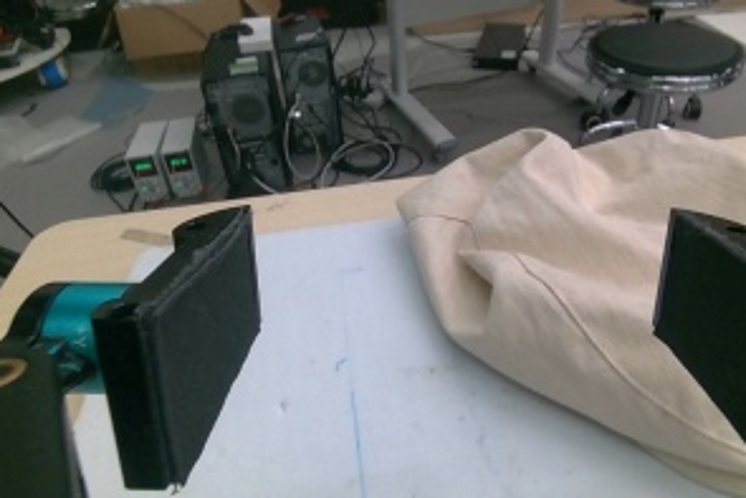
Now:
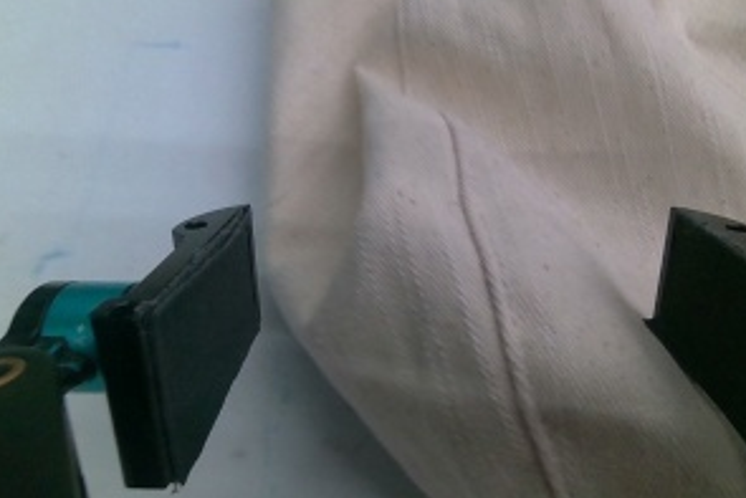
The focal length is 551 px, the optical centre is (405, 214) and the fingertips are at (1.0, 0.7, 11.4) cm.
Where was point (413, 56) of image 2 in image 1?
[483, 241]
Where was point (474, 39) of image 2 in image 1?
[507, 227]
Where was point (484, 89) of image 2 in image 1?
[518, 246]
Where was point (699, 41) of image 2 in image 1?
[601, 212]
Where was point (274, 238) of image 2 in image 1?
[448, 322]
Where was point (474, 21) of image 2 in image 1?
[505, 221]
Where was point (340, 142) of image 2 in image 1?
[464, 280]
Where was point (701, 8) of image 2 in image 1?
[597, 199]
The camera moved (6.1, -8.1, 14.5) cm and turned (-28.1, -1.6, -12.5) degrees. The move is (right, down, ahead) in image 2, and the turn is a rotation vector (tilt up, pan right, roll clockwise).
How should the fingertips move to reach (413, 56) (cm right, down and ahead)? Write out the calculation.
In image 1: (483, 241)
Lens distortion: small
Without the rotation = (483, 241) rotated by (28.1, 1.6, 12.5) degrees = (531, -23)
Disparity in x = 531 - 413 = 118 px
Pixels from centre = 531 - 405 = 126 px
Depth = (focal length * move right - pixels from centre * move ahead) / disparity = (551 * 6.1 - 126 * 14.5) / 118 = (3361.1 - 1827) / 118 = 1534.1 / 118 = 13.0 cm
Right of the camera = (x - centre x) * depth / focal length = (413 - 405) * 13.0 / 551 = 0.2 cm
Down from the camera = (y - centre y) * depth / focal length = (56 - 214) * 13.0 / 551 = -3.7 cm
Offset = (right, down, depth) - fingertips = (0.2, -3.7, 13.0) - (1.0, 0.7, 11.4) = (-0.8, -4.4, 1.6) cm
If I closed now, would that point be between the fingertips? no
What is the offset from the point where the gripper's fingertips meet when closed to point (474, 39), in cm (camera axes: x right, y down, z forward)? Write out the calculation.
In image 1: (507, 227)
Lens distortion: small
Without the rotation = (507, 227) rotated by (28.1, 1.6, 12.5) degrees = (561, -34)
Disparity in x = 561 - 474 = 87 px
Pixels from centre = 561 - 405 = 156 px
Depth = (focal length * move right - pixels from centre * move ahead) / disparity = (551 * 6.1 - 156 * 14.5) / 87 = (3361.1 - 2262) / 87 = 1099.1 / 87 = 12.6 cm
Right of the camera = (x - centre x) * depth / focal length = (474 - 405) * 12.6 / 551 = 1.6 cm
Down from the camera = (y - centre y) * depth / focal length = (39 - 214) * 12.6 / 551 = -4.0 cm
Offset = (right, down, depth) - fingertips = (1.6, -4.0, 12.6) - (1.0, 0.7, 11.4) = (0.6, -4.7, 1.2) cm
If I closed now, would that point be between the fingertips? no
